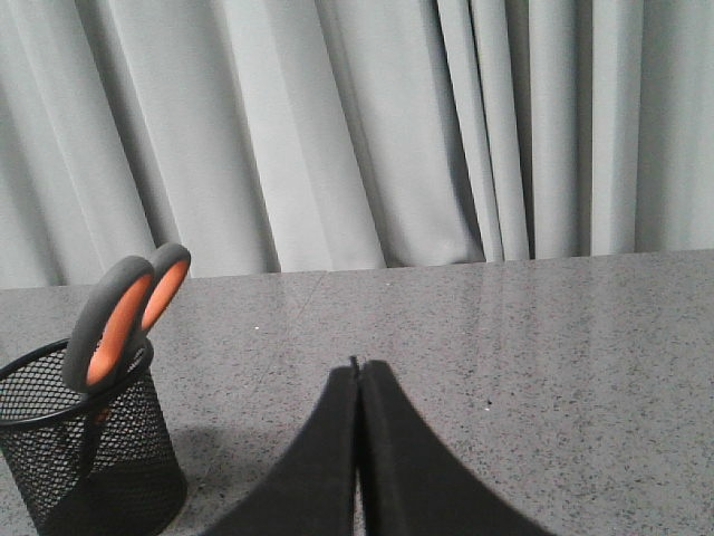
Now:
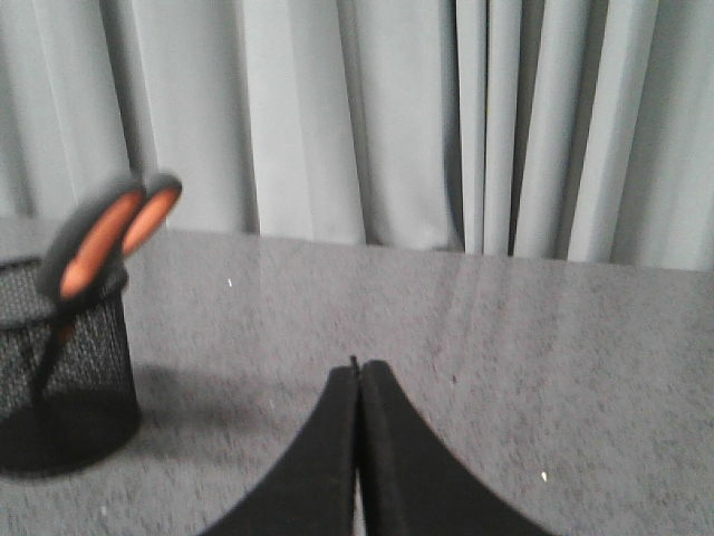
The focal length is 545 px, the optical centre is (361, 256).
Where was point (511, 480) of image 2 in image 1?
[559, 506]
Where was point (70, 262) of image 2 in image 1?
[93, 355]
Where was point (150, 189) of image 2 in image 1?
[158, 269]
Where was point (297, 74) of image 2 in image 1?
[294, 112]
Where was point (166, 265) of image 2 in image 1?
[193, 317]
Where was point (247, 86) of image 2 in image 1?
[248, 131]
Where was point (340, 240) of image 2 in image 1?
[360, 267]
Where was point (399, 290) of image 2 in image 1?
[424, 313]
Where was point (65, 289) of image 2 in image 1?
[91, 378]
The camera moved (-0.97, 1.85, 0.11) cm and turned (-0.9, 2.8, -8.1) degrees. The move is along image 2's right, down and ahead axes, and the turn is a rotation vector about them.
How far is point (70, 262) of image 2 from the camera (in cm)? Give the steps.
In image 1: (93, 355)
Lens distortion: small
Without the rotation = (93, 355) rotated by (0.9, -2.8, 8.1) degrees = (49, 307)
Disparity in y = 307 - 262 = 45 px
Pixels from centre = 307 - 256 = 51 px
Depth = (focal length * move down - pixels from centre * move ahead) / disparity = (545 * 1.85 - 51 * 0.11) / 45 = (1008.25 - 5.61) / 45 = 1002.64 / 45 = 22.3 cm
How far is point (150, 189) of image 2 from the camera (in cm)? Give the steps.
In image 1: (158, 269)
Lens distortion: small
Without the rotation = (158, 269) rotated by (0.9, -2.8, 8.1) degrees = (128, 229)
Disparity in y = 229 - 189 = 40 px
Pixels from centre = 229 - 256 = -27 px
Depth = (focal length * move down - pixels from centre * move ahead) / disparity = (545 * 1.85 - (-27) * 0.11) / 40 = (1008.25 - (-2.97)) / 40 = 1011.22 / 40 = 25.3 cm
